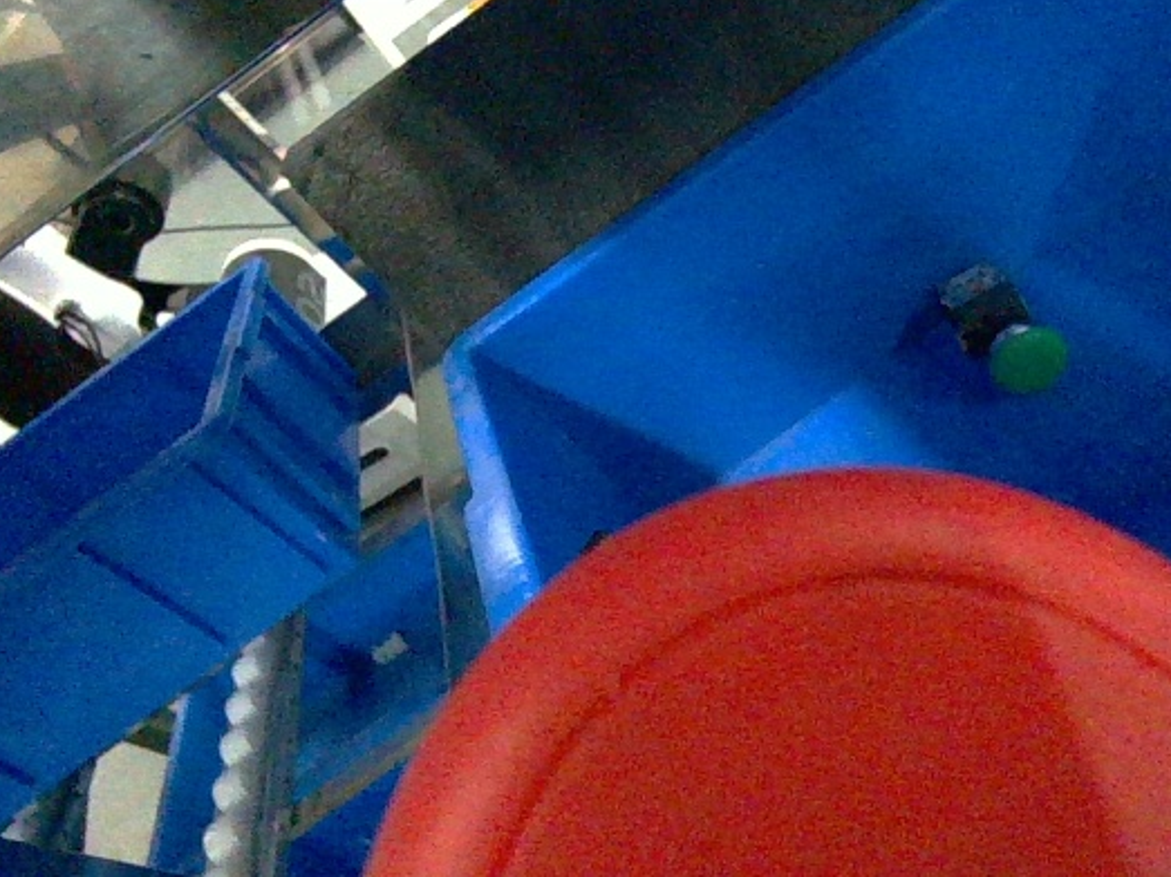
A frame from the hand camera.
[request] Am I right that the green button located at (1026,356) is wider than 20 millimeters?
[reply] yep
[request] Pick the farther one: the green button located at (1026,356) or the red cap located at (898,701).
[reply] I think the green button.
